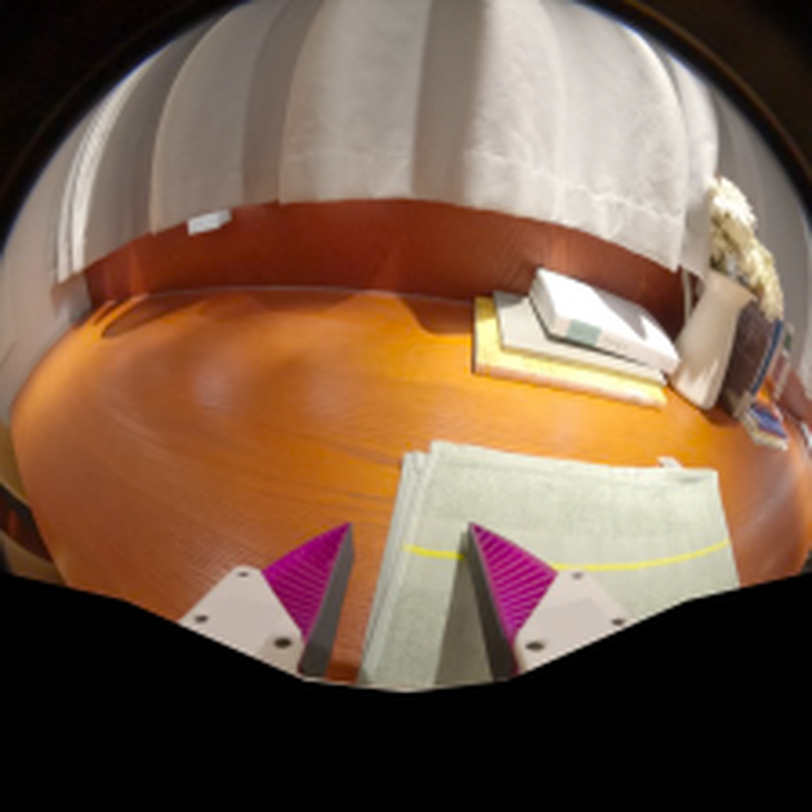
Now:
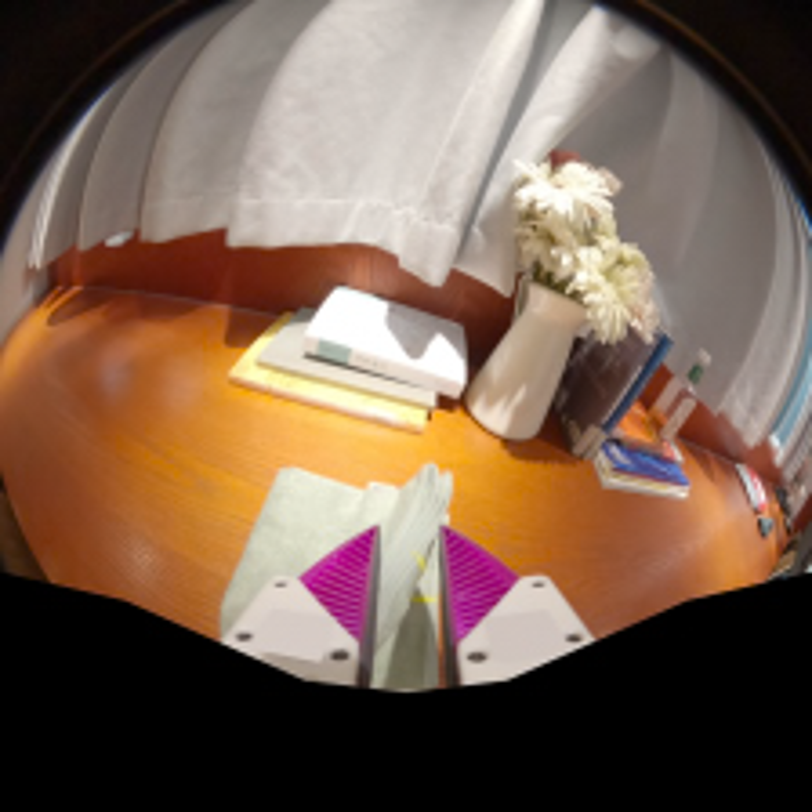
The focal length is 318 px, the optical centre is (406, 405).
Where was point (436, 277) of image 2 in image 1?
[675, 263]
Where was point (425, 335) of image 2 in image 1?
[634, 316]
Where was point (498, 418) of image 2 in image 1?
[699, 390]
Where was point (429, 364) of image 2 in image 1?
[655, 344]
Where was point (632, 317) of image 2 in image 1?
[777, 302]
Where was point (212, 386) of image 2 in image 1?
[451, 378]
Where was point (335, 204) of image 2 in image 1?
[553, 181]
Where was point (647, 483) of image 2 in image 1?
[771, 438]
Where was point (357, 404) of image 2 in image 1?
[614, 386]
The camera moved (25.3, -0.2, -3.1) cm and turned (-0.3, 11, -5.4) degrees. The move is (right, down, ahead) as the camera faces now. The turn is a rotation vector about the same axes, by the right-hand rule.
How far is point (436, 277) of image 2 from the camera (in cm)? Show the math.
In image 1: (675, 263)
Lens distortion: too large to triangulate
Estimated depth ≈ 33.1 cm
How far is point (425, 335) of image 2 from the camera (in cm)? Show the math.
In image 1: (634, 316)
Lens distortion: too large to triangulate
Estimated depth ≈ 46.5 cm
